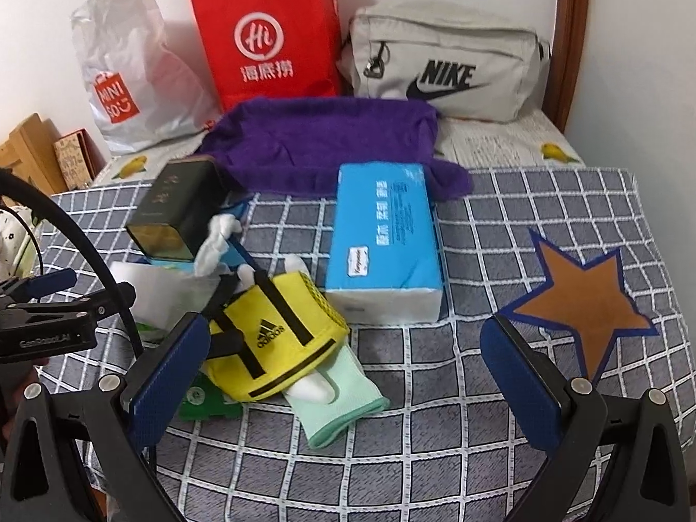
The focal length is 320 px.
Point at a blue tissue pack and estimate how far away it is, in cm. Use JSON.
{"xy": [383, 268], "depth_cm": 23.5}
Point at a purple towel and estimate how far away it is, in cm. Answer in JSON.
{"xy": [285, 147], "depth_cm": 46.4}
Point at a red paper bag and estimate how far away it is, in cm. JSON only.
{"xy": [268, 25], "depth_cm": 43.1}
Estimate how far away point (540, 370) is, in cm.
7.0
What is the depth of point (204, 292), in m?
0.289
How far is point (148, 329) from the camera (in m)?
0.245
